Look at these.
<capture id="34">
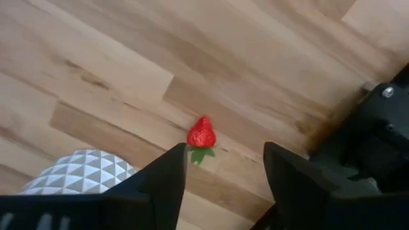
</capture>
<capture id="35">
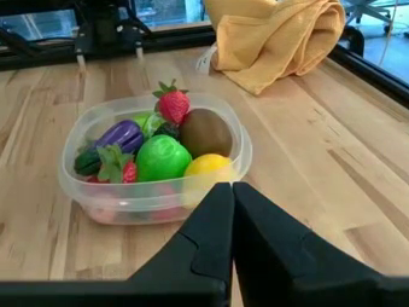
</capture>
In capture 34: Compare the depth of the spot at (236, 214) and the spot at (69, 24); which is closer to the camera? The spot at (69, 24) is closest.
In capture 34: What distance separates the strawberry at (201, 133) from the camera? The depth is 22.9 centimeters.
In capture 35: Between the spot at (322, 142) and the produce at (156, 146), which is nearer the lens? The produce at (156, 146) is nearer the lens.
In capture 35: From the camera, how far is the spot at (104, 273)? I'd say 29.7 centimeters.
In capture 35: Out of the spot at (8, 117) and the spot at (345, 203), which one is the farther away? Probably the spot at (8, 117).
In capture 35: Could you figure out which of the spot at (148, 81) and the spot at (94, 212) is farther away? The more distant is the spot at (148, 81).
